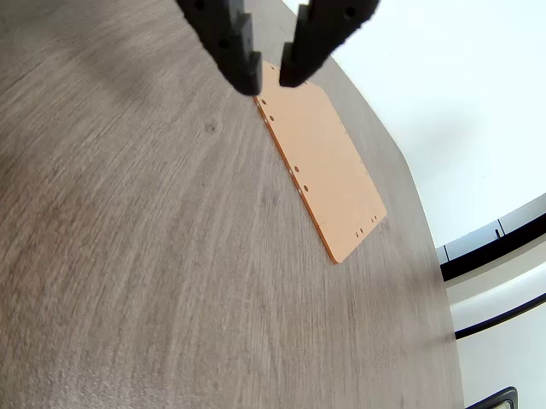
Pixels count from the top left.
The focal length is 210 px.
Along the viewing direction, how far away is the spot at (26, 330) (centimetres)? 7.4 cm.
